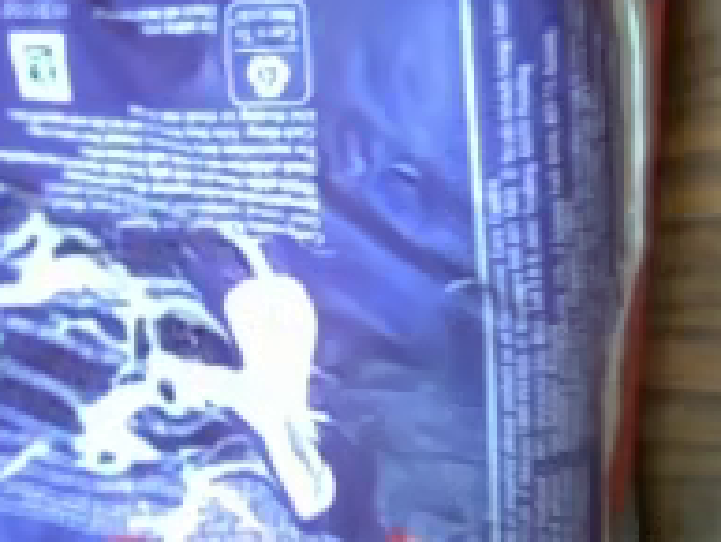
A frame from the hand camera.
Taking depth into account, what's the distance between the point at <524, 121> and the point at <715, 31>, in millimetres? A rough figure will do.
48 millimeters.
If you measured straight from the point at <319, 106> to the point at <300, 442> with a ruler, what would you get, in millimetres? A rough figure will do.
43 millimeters.
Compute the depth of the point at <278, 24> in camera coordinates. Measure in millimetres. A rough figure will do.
136 millimeters.
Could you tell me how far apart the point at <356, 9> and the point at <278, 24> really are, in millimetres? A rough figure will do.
10 millimeters.
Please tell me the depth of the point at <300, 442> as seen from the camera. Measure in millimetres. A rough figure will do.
153 millimeters.
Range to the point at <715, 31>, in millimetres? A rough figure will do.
161 millimeters.
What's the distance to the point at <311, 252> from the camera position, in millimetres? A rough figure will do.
143 millimeters.
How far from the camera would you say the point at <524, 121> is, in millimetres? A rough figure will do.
128 millimeters.
